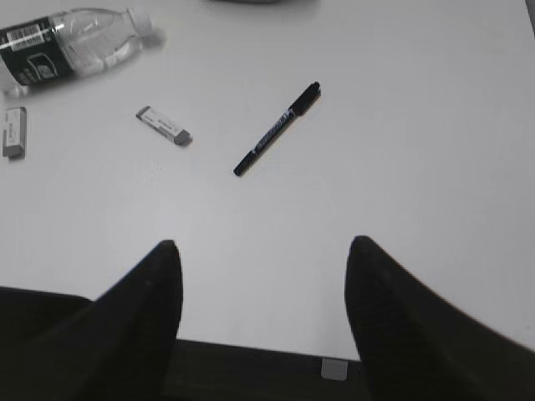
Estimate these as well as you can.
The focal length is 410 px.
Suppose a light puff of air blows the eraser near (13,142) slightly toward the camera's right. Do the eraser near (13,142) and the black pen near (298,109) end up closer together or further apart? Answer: Closer together.
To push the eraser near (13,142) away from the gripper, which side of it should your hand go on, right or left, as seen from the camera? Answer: Right.
